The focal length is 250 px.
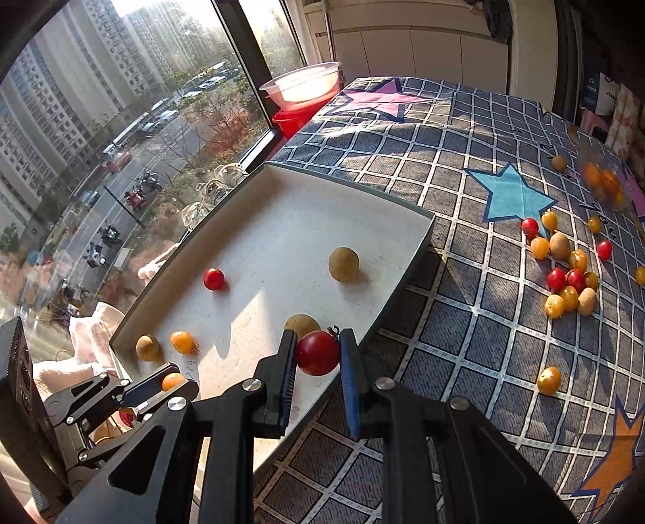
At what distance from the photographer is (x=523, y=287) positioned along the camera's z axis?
0.16 m

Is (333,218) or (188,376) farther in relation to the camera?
(333,218)

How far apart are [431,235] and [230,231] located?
0.694ft

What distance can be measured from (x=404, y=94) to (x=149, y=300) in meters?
0.56

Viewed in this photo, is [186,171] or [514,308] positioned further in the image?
[186,171]

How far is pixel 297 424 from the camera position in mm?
127

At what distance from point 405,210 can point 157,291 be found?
0.26 metres

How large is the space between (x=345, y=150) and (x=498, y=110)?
350 millimetres

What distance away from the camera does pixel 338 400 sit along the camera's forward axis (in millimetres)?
163

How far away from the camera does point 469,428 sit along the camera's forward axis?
0.05m

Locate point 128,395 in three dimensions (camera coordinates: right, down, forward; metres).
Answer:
(-0.139, 0.089, 0.128)

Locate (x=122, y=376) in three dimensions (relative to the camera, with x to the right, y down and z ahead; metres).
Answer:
(-0.196, 0.103, 0.178)

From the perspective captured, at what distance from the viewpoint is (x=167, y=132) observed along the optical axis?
0.80 m

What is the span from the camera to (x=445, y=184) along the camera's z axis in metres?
0.24

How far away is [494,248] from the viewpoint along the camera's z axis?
0.608 ft

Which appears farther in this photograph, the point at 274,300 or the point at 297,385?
the point at 274,300

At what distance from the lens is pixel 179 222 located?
91.9cm

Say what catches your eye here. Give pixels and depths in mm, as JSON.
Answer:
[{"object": "red tomato", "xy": [318, 353], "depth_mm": 111}]
